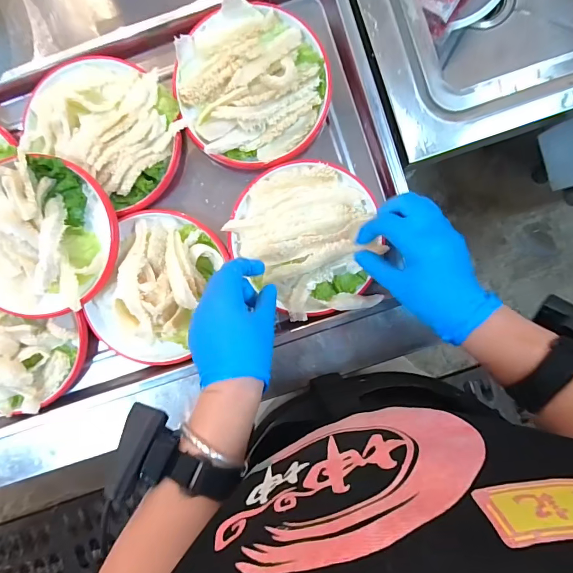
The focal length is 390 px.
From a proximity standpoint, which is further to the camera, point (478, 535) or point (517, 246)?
point (517, 246)

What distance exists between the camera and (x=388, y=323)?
47.5 cm

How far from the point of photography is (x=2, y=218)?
0.391m

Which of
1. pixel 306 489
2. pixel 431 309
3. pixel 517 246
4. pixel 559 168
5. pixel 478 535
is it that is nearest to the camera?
pixel 478 535

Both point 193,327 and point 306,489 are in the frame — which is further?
point 193,327

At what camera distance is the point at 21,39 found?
1.499 ft

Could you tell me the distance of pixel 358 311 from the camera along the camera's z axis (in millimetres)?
446

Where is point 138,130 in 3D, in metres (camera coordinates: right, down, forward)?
(-0.163, -0.172, 0.429)

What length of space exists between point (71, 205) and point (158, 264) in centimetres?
10.9

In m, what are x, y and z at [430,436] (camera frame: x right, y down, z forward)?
(0.084, 0.088, 0.235)

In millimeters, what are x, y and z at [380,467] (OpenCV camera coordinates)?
(52, 101, 223)

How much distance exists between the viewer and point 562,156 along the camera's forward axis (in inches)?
39.61

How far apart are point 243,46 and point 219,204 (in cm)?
17.1

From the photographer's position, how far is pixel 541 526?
15.3 centimetres

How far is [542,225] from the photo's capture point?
4.021 feet

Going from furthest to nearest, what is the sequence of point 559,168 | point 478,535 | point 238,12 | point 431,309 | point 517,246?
point 517,246
point 559,168
point 238,12
point 431,309
point 478,535

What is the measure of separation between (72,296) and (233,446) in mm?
244

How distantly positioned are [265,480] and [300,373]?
221 mm

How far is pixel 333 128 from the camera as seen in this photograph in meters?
0.462

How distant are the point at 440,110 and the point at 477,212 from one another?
0.829 meters

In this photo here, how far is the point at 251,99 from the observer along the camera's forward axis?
42.8 cm

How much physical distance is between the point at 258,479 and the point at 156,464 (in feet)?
0.289

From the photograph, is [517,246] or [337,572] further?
[517,246]
